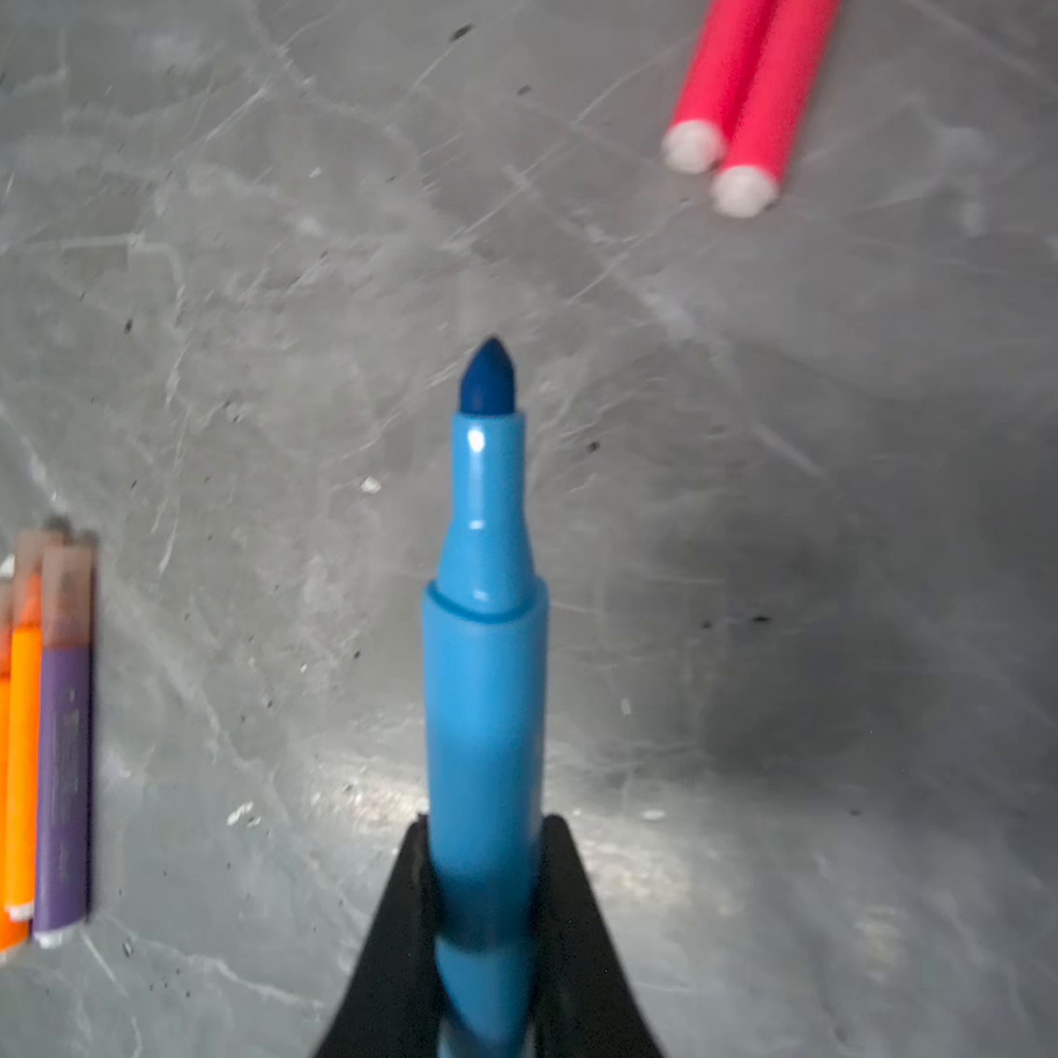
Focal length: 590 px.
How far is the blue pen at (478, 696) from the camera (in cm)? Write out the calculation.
Real size ~ 1.3 cm
Edges: (425, 696), (545, 696)
Size in pixels = 545 - 425 = 120 px
Depth = focal length * real size / size in pixels = 590 * 1.3 / 120 = 6.4 cm
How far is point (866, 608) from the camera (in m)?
0.143
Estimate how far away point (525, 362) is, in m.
0.178
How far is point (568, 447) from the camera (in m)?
0.171
